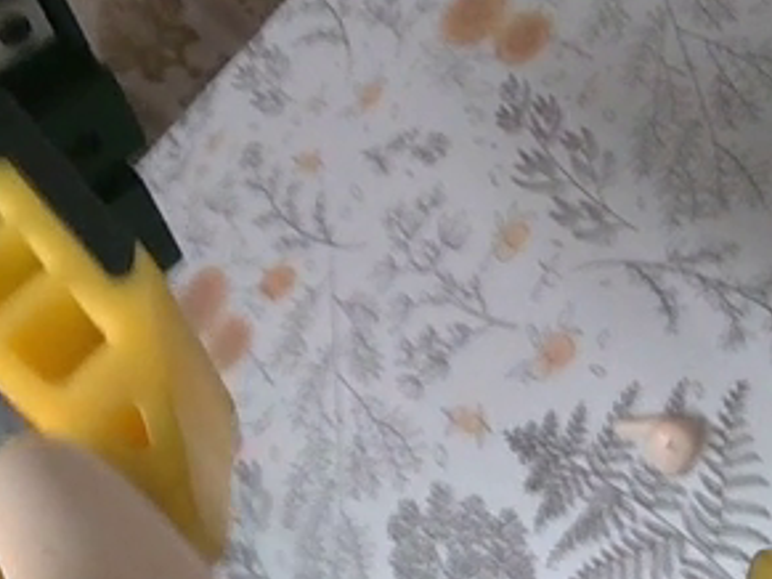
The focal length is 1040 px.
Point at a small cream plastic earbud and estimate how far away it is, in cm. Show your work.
Position in the image: (667, 436)
Edges: (632, 446), (704, 446)
Span in the image = 704 − 632 = 72 px
Actual span ≈ 2.3 cm
Distance from the camera = focal length × actual span / span in the image = 1040 × 2.3 / 72 = 33.2 cm
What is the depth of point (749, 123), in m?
0.379
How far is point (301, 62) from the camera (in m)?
0.588
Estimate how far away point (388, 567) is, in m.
0.388
